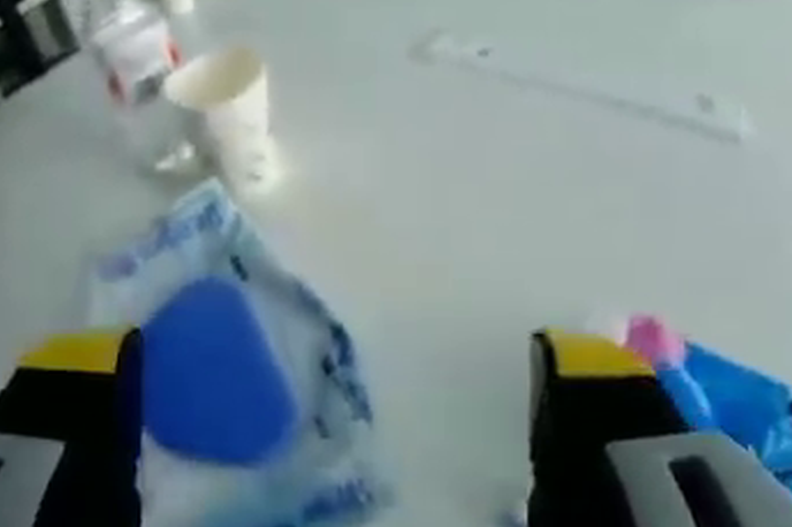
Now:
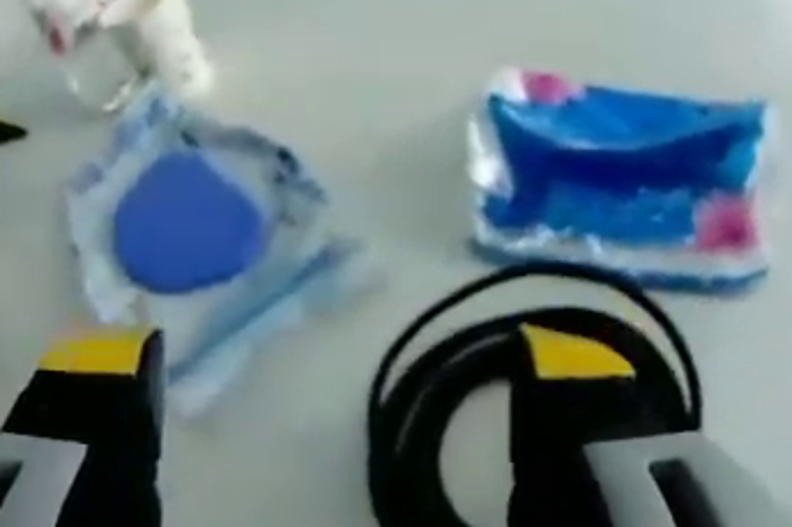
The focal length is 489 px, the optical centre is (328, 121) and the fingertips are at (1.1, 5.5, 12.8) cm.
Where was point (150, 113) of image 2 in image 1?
[203, 217]
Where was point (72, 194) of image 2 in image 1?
[97, 277]
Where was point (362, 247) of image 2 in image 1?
[394, 496]
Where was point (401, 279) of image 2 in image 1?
out of view
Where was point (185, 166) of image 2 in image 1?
[228, 301]
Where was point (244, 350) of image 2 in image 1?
out of view
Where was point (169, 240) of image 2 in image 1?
[191, 391]
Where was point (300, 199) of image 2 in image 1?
[342, 404]
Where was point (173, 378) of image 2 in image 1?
out of view
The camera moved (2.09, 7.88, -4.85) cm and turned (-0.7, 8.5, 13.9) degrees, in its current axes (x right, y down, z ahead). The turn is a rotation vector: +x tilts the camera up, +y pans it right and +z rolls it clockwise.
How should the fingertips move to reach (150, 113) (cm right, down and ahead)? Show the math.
Match in image 1: (203, 217)
Lens distortion: small
Without the rotation = (203, 217) rotated by (0.7, -8.5, -13.9) degrees = (151, 253)
Disparity in y = 253 − 113 = 140 px
Pixels from centre = 253 − 121 = 132 px
Depth = (focal length × move down − pixels from centre × move ahead) / disparity = (489 × 7.88 − 132 × (-4.85)) / 140 = (3853.32 − (-640.2)) / 140 = 4493.52 / 140 = 32.1 cm
Right of the camera ≈ -12.3 cm
Down from the camera ≈ -0.5 cm
From the fingertips = (right, down, depth) − fingertips = (-12.3, -0.5, 32.1) − (1.1, 5.5, 12.8) = (-13.4, -6.0, 19.3) cm
Between the fingers? no
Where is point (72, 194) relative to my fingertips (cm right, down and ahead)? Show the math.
Match in image 1: (97, 277)
Lens distortion: too large to triangulate
Depth by eye ≈ 29.2 cm
Right of the camera ≈ -17.1 cm
Down from the camera ≈ 4.9 cm
From the fingertips = (right, down, depth) − fingertips = (-17.1, 4.9, 29.2) − (1.1, 5.5, 12.8) = (-18.2, -0.6, 16.4) cm
Between the fingers? no
